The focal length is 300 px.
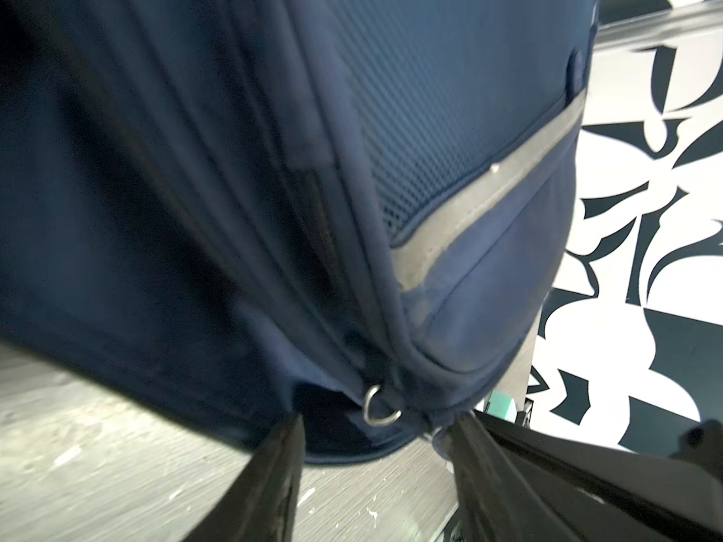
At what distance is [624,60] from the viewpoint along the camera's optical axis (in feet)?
1.851

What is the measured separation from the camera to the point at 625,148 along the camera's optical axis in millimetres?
571

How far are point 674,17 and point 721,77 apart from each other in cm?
12.7

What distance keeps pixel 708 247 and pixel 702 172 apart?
4.87 inches

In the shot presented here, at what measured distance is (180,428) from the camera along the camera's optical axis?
134mm

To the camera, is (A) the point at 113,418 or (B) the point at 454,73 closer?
(B) the point at 454,73

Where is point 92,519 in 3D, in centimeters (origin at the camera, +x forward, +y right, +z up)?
(11.7, -9.7, -8.4)

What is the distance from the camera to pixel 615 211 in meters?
0.586

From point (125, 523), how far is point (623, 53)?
90.0cm

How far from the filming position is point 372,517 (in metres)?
0.265

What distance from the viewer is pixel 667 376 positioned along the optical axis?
545 millimetres

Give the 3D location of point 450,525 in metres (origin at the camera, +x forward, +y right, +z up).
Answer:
(0.414, 0.121, -0.320)

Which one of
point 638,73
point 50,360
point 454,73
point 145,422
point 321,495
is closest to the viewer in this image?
point 454,73

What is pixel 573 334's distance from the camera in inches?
25.41

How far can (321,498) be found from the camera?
0.691 ft

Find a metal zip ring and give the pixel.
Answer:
(378, 412)

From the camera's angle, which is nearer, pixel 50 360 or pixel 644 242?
pixel 50 360

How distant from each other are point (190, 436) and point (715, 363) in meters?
0.781
